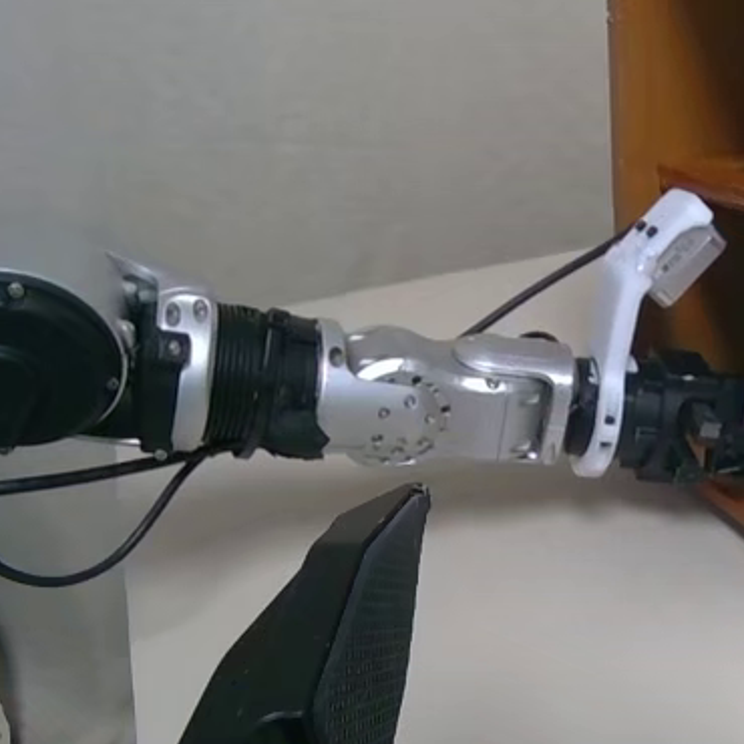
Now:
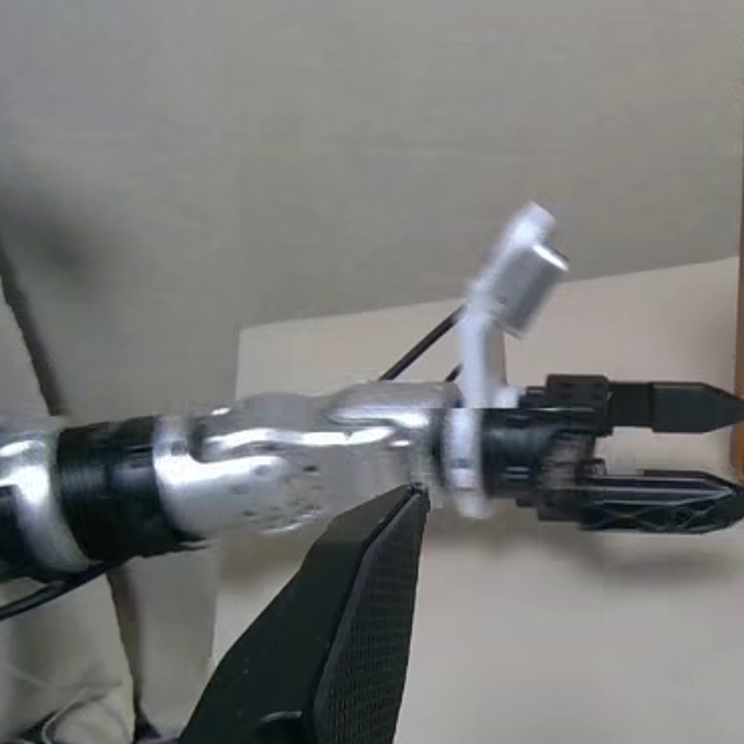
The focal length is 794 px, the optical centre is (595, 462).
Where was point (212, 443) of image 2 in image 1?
moved
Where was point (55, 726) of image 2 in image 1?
out of view
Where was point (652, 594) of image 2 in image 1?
[557, 560]
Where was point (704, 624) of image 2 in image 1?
[608, 582]
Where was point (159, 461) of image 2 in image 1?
moved
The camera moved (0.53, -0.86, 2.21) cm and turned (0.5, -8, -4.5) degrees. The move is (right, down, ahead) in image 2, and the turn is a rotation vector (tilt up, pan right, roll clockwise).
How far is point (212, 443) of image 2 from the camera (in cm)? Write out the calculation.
Same point in image 1: it moved, so can't triangulate
Depth by eye ≈ 30.7 cm
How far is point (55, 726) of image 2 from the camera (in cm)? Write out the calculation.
Same point in image 1: out of view, so can't triangulate
Depth by eye ≈ 110.0 cm
